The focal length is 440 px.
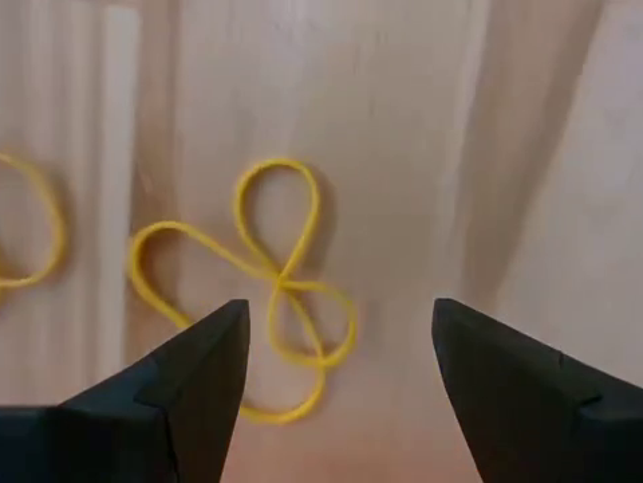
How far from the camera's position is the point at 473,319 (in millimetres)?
92

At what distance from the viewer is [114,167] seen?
12.1 centimetres

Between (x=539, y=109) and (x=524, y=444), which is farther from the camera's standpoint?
(x=539, y=109)

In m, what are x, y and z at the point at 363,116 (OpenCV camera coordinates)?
(0.012, -0.035, 0.123)

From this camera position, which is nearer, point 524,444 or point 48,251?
point 524,444

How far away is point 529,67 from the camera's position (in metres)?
0.12

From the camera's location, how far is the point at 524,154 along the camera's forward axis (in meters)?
0.13

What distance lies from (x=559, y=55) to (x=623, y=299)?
78 millimetres

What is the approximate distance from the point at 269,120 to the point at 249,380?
0.08 metres

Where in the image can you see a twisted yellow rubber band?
[280, 282]

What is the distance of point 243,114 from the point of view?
121 millimetres

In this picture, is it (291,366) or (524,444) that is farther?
(291,366)

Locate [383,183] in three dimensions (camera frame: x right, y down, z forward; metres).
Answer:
(0.018, -0.017, 0.127)

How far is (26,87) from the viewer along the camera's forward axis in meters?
0.12

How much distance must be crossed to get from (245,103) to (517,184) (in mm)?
83

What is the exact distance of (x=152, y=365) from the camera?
0.07 meters

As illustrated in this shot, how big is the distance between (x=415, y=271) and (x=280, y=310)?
0.04 m

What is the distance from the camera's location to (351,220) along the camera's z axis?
0.422ft
